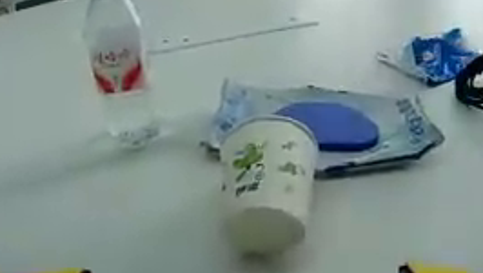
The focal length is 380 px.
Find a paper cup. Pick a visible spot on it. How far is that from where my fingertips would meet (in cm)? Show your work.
Where the fingertips would meet: at (237, 251), depth ≈ 12.4 cm
Paper cup: at (267, 151), depth ≈ 25.5 cm
Ahead = object depth - fingertip depth = 25.5 - 12.4 = 13.1 cm
Right of the fingertips ≈ 1.8 cm
Down from the fingertips ≈ -1.8 cm
Straight-line distance = sqrt(ahead^2 + right^2 + down^2) = sqrt(13.1^2 + 1.8^2 + (-1.8)^2) = 13.3 cm
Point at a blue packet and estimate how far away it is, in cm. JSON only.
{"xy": [429, 60], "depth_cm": 47.6}
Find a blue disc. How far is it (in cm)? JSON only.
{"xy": [345, 130], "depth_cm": 35.3}
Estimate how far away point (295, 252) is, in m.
0.249
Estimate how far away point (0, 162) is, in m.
0.350
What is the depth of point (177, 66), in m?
0.530
